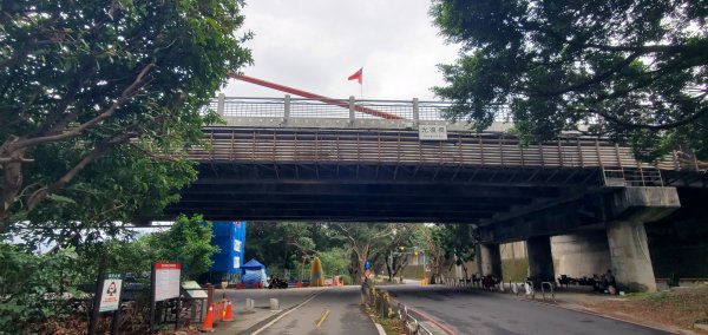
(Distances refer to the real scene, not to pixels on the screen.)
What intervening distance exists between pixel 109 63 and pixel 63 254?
3746 mm

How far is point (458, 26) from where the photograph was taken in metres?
12.0

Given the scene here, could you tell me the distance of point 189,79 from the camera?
8.95 meters

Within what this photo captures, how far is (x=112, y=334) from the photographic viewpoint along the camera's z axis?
928cm

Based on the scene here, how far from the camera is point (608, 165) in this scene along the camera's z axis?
2292 centimetres

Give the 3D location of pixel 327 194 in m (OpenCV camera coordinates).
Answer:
(-1.54, 1.54, 24.70)

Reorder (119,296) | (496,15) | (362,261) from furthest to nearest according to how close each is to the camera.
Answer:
(362,261)
(496,15)
(119,296)

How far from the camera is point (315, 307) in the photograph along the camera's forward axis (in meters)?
22.4

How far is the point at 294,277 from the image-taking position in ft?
192

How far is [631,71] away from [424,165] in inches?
408

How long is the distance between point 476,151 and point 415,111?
13.0 ft

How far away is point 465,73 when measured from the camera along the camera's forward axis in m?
14.8

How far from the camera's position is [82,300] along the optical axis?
425 inches

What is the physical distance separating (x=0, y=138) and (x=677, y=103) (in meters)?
18.0

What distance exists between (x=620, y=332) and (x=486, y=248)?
2864 centimetres

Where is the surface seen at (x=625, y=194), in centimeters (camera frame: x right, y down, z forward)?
(1460, 143, 2286)

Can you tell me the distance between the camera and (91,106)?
895cm

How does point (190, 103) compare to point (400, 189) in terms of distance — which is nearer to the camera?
point (190, 103)

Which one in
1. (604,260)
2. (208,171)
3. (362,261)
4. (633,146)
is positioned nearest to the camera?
(633,146)

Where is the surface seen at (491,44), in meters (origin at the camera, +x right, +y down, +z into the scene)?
(3.99, -3.58, 12.36)

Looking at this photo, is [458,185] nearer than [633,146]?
No

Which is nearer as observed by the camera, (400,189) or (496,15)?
(496,15)

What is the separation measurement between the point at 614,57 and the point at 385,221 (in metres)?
25.8
